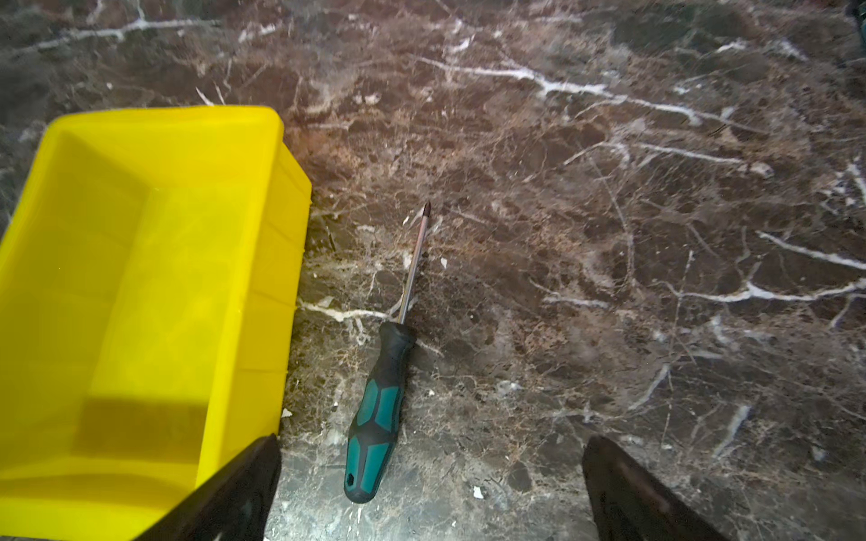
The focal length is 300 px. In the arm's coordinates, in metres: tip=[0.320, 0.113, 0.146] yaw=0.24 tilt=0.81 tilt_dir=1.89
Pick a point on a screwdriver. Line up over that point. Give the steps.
Screwdriver: at (384, 402)
Going straight down, the gripper lands at: (445, 415)
Offset right in the image ≈ -0.039 m
Offset up in the image ≈ 0.009 m
Image right, in the arm's axes = (cos(yaw), sin(yaw)) = (cos(0.24), sin(0.24)) = (0.971, 0.238)
Image up, in the arm's axes = (-sin(yaw), cos(yaw)) = (-0.238, 0.971)
Move = offset right · image right + offset up · image up = -0.039 · (0.971, 0.238) + 0.009 · (-0.238, 0.971) = (-0.040, -0.001) m
Target = tip + move = (0.320, 0.113) + (-0.040, -0.001) = (0.280, 0.112) m
Distance to move = √((-0.040)² + (-0.001)²) = 0.040 m
Lined up already (within 0.02 m)? 0.040 ≥ 0.02, so no
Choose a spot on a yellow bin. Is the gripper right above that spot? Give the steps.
Yellow bin: at (163, 112)
Going straight down, the gripper lands at: (445, 415)
Offset right in the image ≈ -0.194 m
Offset up in the image ≈ 0.187 m
Image right, in the arm's axes = (cos(yaw), sin(yaw)) = (cos(0.24), sin(0.24)) = (0.971, 0.238)
Image up, in the arm's axes = (-sin(yaw), cos(yaw)) = (-0.238, 0.971)
Move = offset right · image right + offset up · image up = -0.194 · (0.971, 0.238) + 0.187 · (-0.238, 0.971) = (-0.233, 0.135) m
Target = tip + move = (0.320, 0.113) + (-0.233, 0.135) = (0.087, 0.248) m
Distance to move = √((-0.233)² + 0.135²) = 0.269 m
Lined up (within 0.02 m)? 0.269 ≥ 0.02, so no
